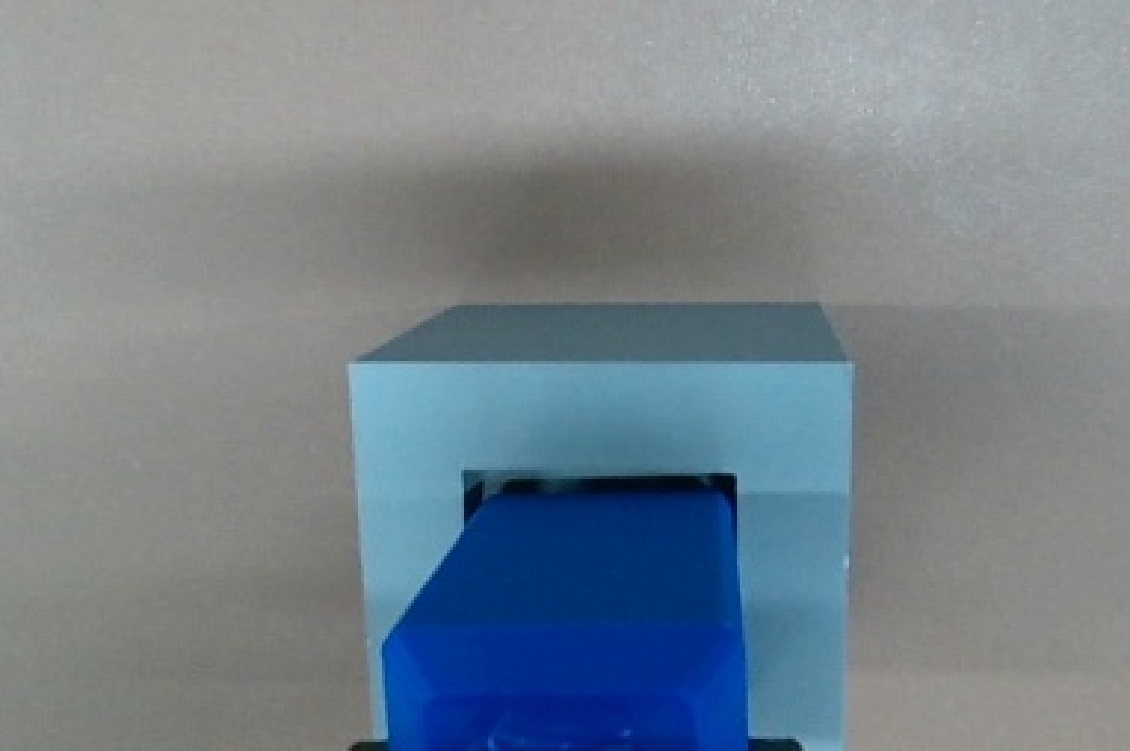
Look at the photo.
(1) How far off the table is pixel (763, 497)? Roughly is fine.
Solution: Approx. 3 inches.
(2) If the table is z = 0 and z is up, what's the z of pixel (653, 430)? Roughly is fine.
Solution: Approx. 3 inches.
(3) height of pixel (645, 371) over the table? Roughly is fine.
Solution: Approx. 3 inches.
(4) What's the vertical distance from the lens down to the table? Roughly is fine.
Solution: Approx. 11 inches.
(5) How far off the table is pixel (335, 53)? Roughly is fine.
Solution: Approx. 0 inches.
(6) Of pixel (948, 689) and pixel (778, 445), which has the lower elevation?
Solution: Pixel (948, 689).
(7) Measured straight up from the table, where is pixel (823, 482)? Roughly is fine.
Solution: Approx. 3 inches.
